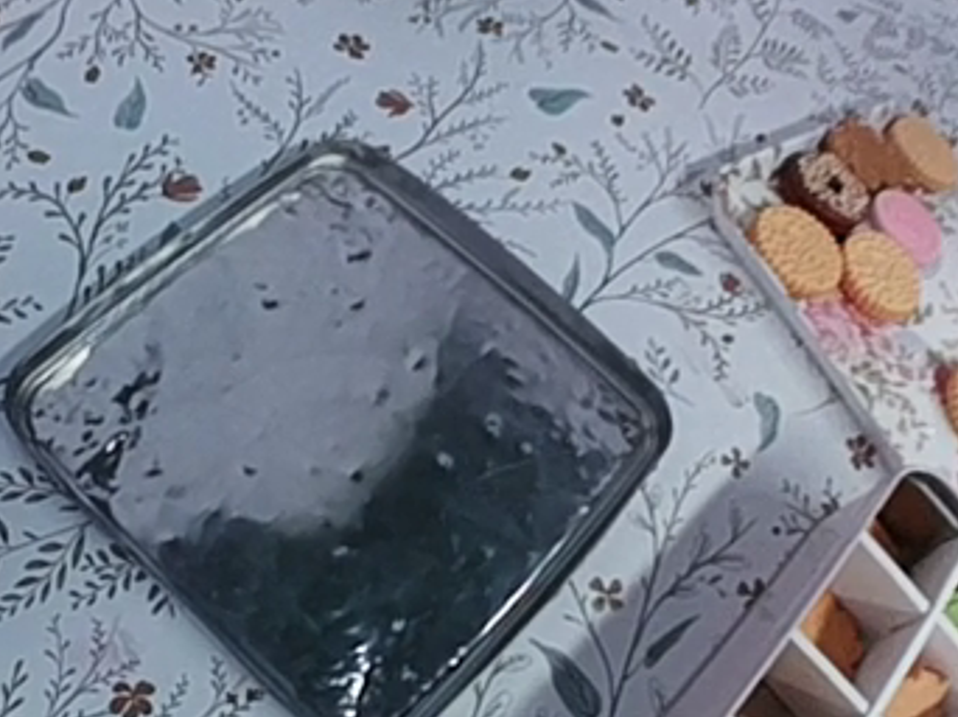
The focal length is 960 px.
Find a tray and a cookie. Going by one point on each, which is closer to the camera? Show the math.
Tray: pixel (331, 413), depth ≈ 33.6 cm
Cookie: pixel (791, 239), depth ≈ 38.9 cm
Compare the depths: 33.6 < 38.9
Closer: tray
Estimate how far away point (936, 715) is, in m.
0.30
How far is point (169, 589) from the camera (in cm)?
30.7
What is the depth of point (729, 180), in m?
0.40
